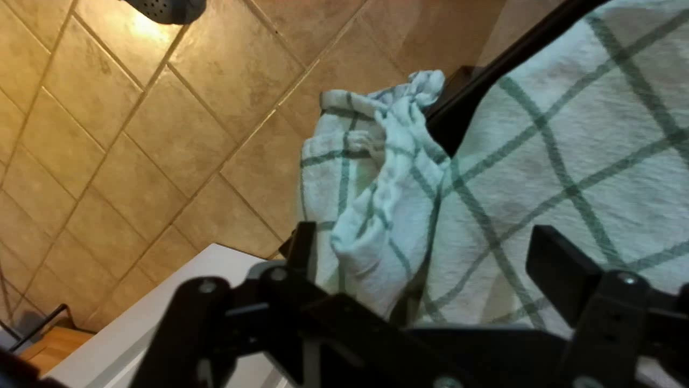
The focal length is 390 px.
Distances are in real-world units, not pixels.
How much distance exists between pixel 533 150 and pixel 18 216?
215.3 centimetres

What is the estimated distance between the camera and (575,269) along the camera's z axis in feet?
0.419

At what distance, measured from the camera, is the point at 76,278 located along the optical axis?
1753 mm

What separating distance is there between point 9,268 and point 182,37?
1.637 metres

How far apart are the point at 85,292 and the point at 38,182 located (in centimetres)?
53.4

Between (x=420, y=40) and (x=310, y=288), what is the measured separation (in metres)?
0.870

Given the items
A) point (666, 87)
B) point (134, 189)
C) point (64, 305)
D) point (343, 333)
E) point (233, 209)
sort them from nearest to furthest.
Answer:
1. point (343, 333)
2. point (666, 87)
3. point (233, 209)
4. point (134, 189)
5. point (64, 305)

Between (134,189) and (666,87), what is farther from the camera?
(134,189)

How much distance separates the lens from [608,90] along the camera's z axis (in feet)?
0.493

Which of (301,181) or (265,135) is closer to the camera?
(301,181)

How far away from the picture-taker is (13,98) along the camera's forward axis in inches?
55.34

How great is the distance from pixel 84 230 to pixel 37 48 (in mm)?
693

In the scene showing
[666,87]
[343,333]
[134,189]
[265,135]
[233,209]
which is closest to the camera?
[343,333]

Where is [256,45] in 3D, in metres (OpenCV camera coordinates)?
(-0.233, -0.386, 1.017)

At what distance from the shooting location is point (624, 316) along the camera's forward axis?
0.091m

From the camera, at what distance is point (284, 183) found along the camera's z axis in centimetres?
116.2

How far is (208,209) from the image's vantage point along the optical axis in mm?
1313

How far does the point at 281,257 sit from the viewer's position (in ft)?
4.233

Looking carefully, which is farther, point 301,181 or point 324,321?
point 301,181

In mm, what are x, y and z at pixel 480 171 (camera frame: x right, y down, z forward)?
(55, -10, 161)

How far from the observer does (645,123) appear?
5.79 inches

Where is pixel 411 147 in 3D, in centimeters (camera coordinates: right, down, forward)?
(2.8, -2.0, 16.9)

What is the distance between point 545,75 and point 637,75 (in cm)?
3.2
